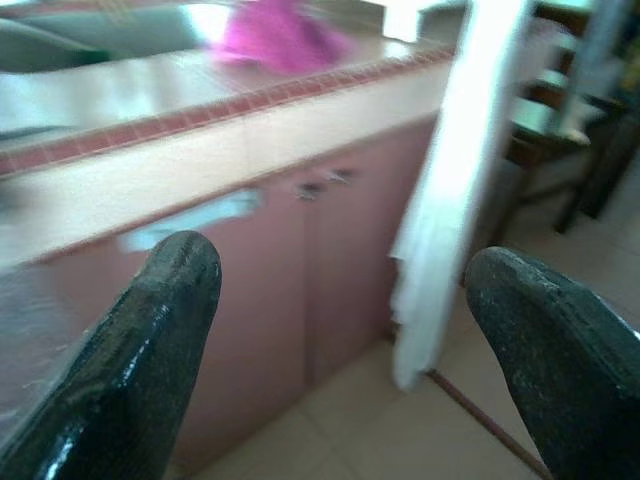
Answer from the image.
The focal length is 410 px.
- pixel (368, 451) camera distance (millimetres): 894
- foreground pick, pixel (156, 325) vs pixel (203, 280): pixel (156, 325)
- viewer distance to pixel (364, 256) (millimetres): 799
